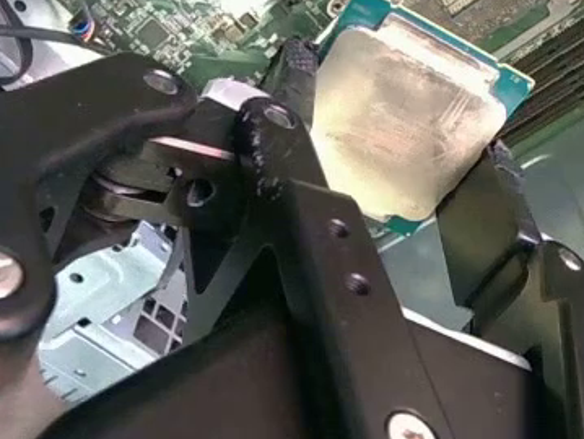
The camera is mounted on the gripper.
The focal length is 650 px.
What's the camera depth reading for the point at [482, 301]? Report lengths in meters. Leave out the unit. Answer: 0.125
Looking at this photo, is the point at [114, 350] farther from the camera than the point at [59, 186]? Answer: Yes
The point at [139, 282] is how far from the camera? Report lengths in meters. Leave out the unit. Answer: 0.284
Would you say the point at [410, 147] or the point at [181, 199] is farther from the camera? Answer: point at [410, 147]
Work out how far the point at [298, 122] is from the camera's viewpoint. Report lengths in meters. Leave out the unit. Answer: 0.113
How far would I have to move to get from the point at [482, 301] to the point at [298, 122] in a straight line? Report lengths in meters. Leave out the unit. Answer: 0.051
